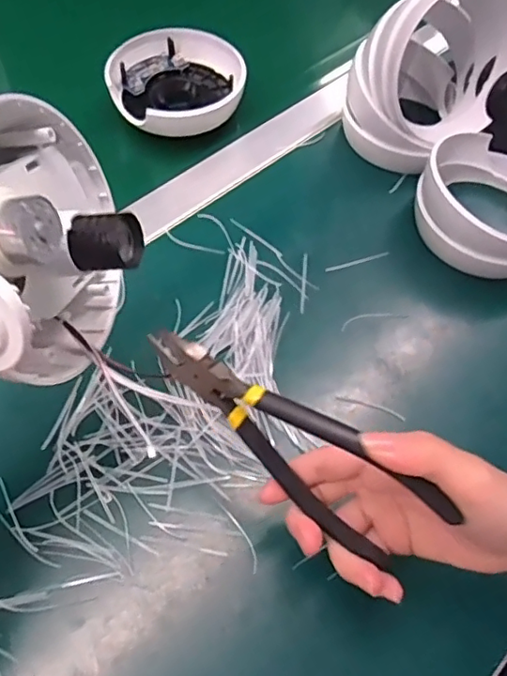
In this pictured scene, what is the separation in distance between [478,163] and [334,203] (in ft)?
0.411

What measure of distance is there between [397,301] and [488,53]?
23.3 cm

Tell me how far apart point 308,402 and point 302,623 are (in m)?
0.130

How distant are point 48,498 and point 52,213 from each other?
0.617 ft

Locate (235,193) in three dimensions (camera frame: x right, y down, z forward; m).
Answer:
(-0.015, -0.118, 0.462)

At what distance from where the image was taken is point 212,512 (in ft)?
1.078

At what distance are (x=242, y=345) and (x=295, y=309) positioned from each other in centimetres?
4.9

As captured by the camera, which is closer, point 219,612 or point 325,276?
point 219,612

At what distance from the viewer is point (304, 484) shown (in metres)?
0.277

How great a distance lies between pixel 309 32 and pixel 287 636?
727 millimetres

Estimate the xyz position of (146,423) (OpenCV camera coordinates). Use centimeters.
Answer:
(-6.7, 5.4, 35.2)

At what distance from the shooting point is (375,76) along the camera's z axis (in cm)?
43.8

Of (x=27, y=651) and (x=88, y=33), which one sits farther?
(x=88, y=33)

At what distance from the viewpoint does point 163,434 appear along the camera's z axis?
0.350m

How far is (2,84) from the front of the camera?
772 millimetres

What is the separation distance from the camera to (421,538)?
28.2cm

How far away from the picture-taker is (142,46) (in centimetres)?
50.9

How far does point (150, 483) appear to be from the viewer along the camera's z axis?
33.4 cm

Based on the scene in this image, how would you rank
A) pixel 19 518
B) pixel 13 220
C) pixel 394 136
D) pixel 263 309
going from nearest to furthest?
pixel 13 220 < pixel 19 518 < pixel 263 309 < pixel 394 136

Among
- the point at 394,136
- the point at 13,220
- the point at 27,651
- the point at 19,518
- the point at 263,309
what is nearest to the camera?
the point at 13,220

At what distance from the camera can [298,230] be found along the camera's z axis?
0.443m

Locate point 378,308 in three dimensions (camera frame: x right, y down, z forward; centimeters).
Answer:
(9.0, -2.1, 40.9)

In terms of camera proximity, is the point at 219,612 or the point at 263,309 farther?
the point at 263,309
